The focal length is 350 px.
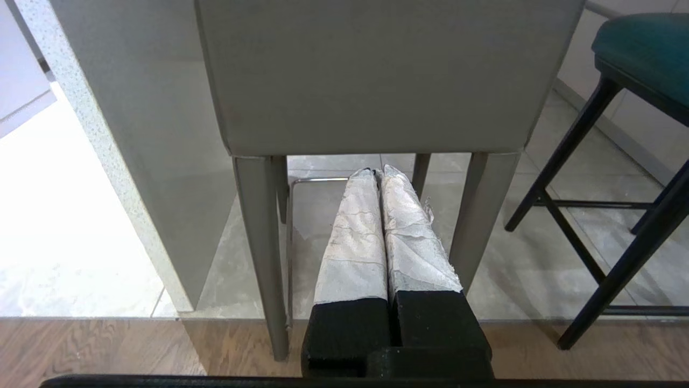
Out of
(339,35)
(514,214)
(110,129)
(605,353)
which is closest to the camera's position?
(339,35)

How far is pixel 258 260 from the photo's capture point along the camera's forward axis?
0.525 m

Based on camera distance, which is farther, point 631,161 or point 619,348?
point 631,161

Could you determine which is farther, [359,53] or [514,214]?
[514,214]

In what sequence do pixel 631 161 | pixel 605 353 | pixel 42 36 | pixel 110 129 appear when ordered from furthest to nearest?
pixel 631 161 → pixel 605 353 → pixel 110 129 → pixel 42 36

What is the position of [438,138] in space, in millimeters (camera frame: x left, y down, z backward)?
(-110, -70, -408)

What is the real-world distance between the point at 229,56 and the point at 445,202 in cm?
93.5

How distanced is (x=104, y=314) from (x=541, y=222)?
3.996 feet

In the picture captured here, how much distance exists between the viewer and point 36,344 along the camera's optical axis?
0.737m

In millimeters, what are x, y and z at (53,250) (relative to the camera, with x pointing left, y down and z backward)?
(786, 140, -928)

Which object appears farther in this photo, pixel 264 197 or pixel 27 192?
pixel 27 192

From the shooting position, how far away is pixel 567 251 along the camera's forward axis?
0.988 metres

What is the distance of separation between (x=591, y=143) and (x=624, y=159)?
130mm

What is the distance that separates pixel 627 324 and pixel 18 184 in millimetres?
1807

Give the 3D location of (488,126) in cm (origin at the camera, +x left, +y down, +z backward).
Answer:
(-16.6, -8.3, -40.2)

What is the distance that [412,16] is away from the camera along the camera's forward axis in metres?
0.316

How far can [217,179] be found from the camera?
942 mm

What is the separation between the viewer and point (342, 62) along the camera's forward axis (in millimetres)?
339

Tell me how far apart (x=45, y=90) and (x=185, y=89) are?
1.309 metres

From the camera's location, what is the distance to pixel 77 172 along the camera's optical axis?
3.882 ft

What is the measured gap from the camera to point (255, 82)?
346 millimetres

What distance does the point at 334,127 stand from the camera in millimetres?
389

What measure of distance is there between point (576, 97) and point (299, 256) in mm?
1555
